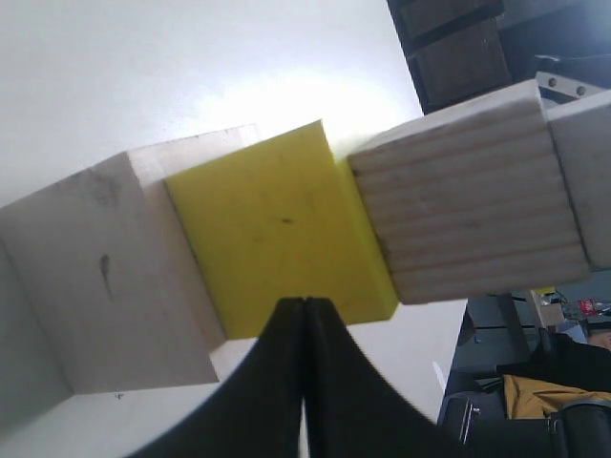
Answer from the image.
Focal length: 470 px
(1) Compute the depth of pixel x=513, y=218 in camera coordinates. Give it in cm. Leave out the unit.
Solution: 12.3
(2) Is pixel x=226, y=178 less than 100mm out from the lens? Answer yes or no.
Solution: No.
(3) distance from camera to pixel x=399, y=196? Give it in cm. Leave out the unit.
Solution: 13.0
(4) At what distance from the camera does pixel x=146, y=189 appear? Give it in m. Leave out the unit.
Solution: 0.149
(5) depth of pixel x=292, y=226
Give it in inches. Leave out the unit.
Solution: 5.7
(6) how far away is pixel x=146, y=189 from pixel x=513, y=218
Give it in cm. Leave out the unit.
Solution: 10.8
